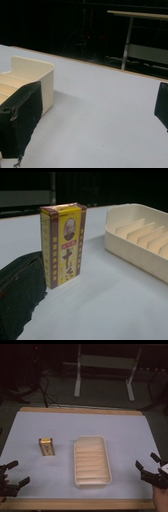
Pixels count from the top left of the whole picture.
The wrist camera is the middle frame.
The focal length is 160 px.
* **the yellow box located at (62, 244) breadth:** 6 centimetres.
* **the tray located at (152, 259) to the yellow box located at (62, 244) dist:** 16 centimetres.
